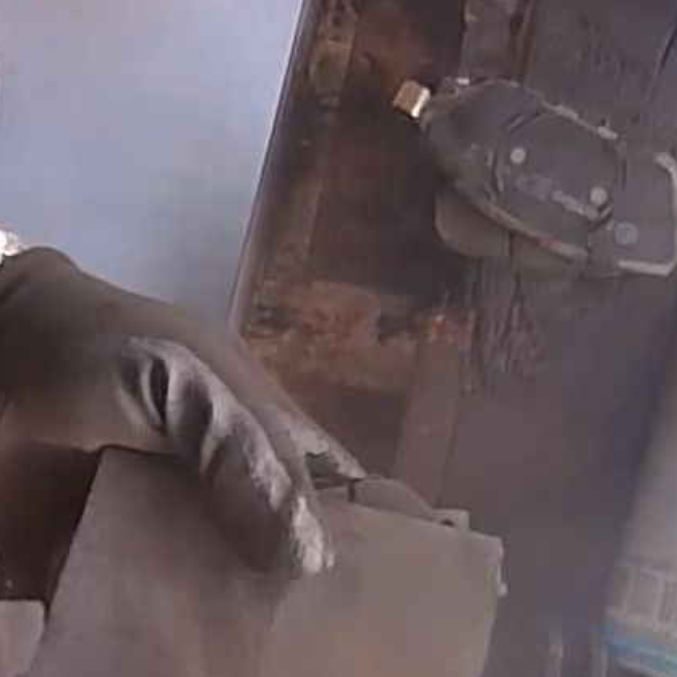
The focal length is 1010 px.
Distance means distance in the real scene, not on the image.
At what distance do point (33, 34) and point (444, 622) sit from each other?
1.397 metres

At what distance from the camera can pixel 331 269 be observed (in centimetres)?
49.1

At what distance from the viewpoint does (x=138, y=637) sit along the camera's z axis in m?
0.278

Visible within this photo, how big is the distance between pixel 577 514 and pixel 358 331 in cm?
13.4

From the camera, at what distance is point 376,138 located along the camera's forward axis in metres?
0.492

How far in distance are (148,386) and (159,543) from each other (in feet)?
0.146

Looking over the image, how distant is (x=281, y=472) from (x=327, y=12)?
30.8cm

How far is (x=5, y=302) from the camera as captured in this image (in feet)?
0.948

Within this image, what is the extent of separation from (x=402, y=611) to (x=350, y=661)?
1.9 centimetres

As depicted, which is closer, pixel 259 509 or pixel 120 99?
pixel 259 509

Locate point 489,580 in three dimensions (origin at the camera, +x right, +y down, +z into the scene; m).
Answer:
(0.043, 0.069, 0.288)

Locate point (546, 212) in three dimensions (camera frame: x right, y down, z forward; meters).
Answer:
(0.085, -0.051, 0.407)

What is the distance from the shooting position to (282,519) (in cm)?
26.9

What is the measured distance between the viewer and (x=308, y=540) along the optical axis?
269 millimetres

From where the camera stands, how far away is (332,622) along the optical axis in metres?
0.283

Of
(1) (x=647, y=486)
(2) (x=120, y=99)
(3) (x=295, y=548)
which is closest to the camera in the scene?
(3) (x=295, y=548)

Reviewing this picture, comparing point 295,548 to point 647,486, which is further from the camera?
point 647,486

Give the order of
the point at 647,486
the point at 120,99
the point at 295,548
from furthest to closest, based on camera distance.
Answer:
the point at 120,99
the point at 647,486
the point at 295,548

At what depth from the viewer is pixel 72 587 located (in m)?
0.276

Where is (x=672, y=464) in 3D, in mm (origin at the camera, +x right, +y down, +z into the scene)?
(139, 52, 412)

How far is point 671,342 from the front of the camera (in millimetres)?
415

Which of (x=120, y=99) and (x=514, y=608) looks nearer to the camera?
(x=514, y=608)

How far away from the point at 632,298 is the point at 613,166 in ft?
0.191
